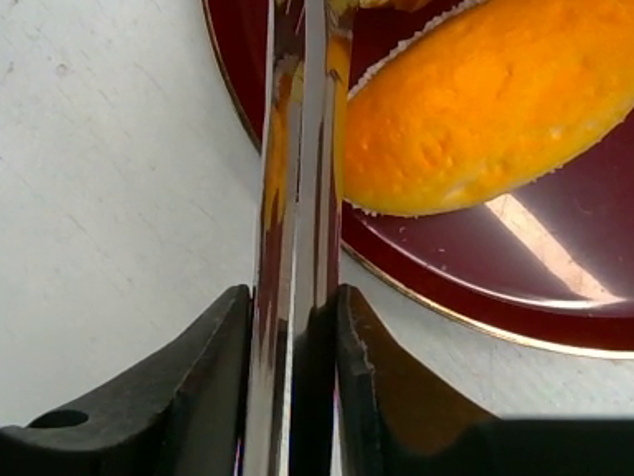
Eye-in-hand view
From the camera, how far is the spot at pixel 149,131 (cm)?
25.8 cm
Check which of the spot at pixel 482,303 and the spot at pixel 165,430 is farther from the camera.
The spot at pixel 482,303
Farther one, the spot at pixel 200,461 or the spot at pixel 479,88?
The spot at pixel 479,88
Find the distance between the spot at pixel 517,475 and the camera. Report lengths in cm.
3.3 cm
Looking at this photo, what's the depth of the spot at pixel 375,167 (cm)?
19.6 cm
What is the direct line distance between the spot at pixel 149,131 and the spot at pixel 517,475 (cm)?
24.4 cm
